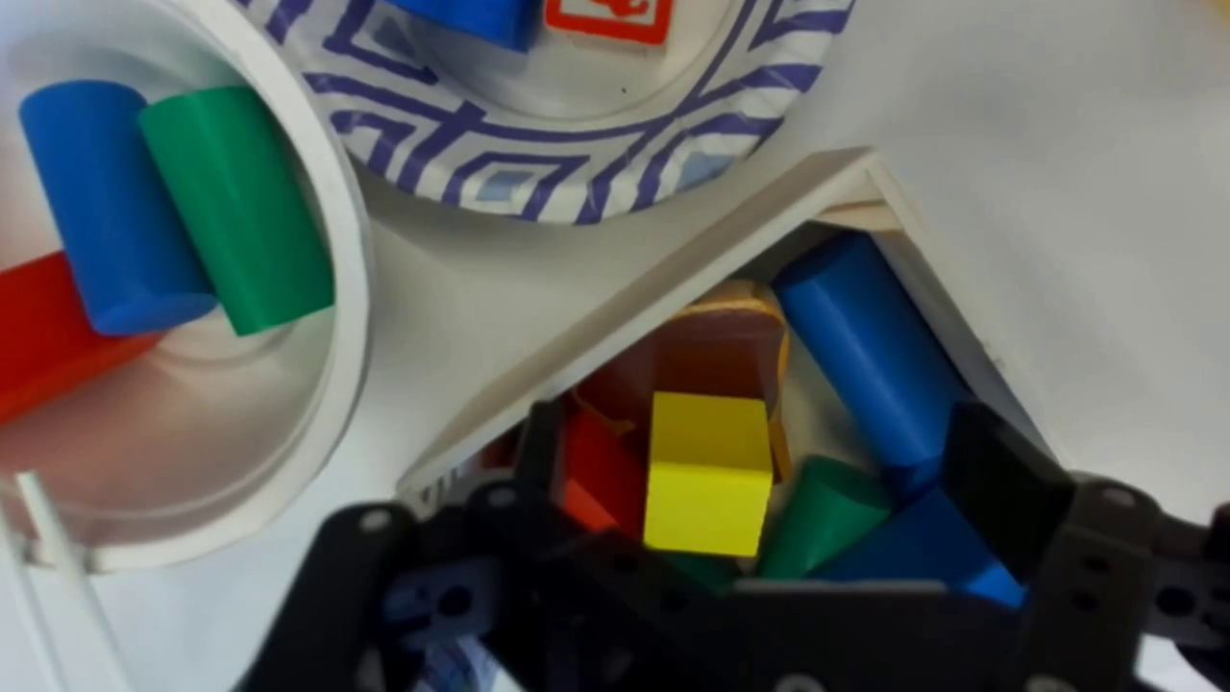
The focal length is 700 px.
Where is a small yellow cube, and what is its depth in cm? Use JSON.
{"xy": [711, 453], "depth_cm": 17.3}
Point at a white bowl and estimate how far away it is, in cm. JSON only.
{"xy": [181, 448], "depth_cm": 20.6}
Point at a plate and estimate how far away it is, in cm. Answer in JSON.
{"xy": [557, 135], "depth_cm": 19.5}
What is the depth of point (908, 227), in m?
0.146
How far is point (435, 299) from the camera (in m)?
0.221
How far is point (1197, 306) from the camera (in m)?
0.205
